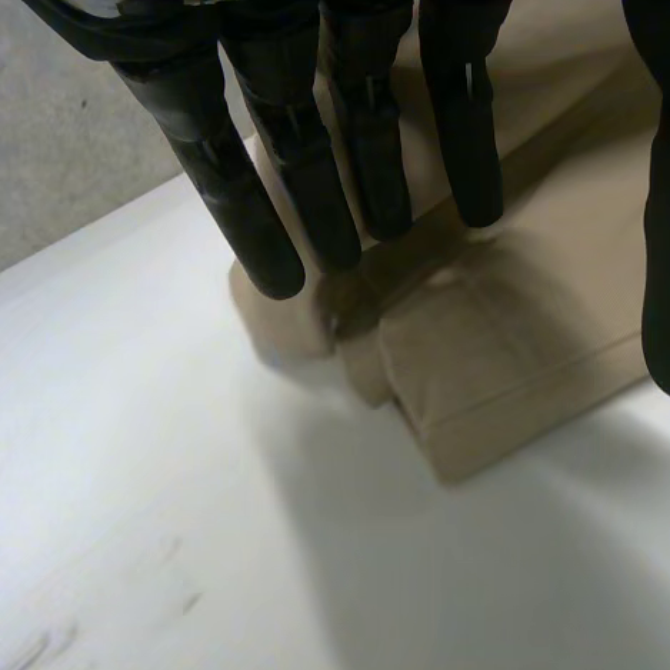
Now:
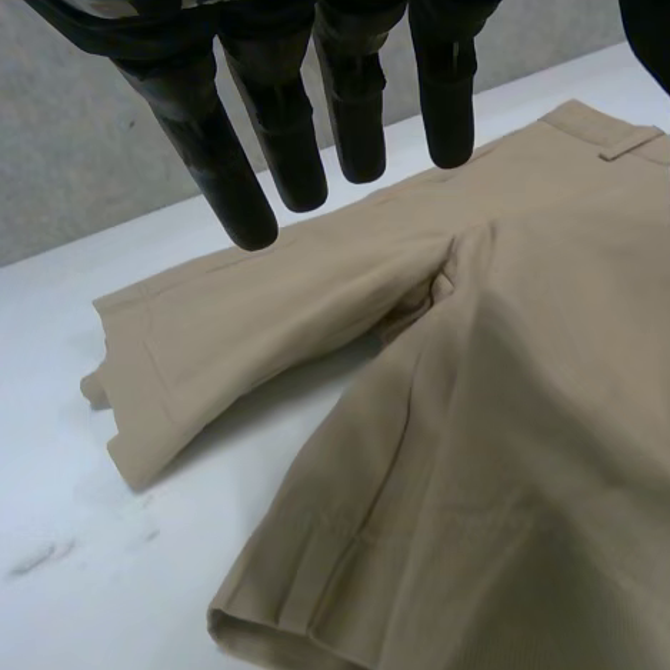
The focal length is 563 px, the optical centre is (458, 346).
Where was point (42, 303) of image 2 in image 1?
[11, 320]
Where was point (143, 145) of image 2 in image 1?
[102, 126]
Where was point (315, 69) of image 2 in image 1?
hidden
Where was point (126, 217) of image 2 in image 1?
[97, 214]
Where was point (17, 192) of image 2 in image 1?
out of view
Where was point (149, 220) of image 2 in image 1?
[123, 213]
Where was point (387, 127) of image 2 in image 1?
hidden
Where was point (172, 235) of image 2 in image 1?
[152, 223]
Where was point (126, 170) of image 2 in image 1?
[87, 159]
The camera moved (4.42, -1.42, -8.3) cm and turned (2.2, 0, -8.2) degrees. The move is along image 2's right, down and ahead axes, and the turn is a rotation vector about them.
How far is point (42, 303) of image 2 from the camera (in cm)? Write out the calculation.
Same point in image 1: (11, 320)
Lens distortion: small
Corrected for the turn = (11, 320) rotated by (-2.2, 0, 8.2) degrees = (19, 278)
Disparity in y = 278 - 303 = -25 px
Pixels from centre = 278 - 346 = -68 px
Depth = (focal length * move down - pixels from centre * move ahead) / disparity = (563 * (-1.42) - (-68) * (-8.3)) / (-25) = (-799.46 - 564.4) / (-25) = -1363.86 / (-25) = 54.6 cm
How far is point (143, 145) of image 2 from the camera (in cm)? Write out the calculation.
Same point in image 1: (102, 126)
Lens distortion: small
Corrected for the turn = (102, 126) rotated by (-2.2, 0, 8.2) degrees = (141, 103)
Disparity in y = 103 - 145 = -42 px
Pixels from centre = 103 - 346 = -243 px
Depth = (focal length * move down - pixels from centre * move ahead) / disparity = (563 * (-1.42) - (-243) * (-8.3)) / (-42) = (-799.46 - 2016.9) / (-42) = -2816.36 / (-42) = 67.1 cm
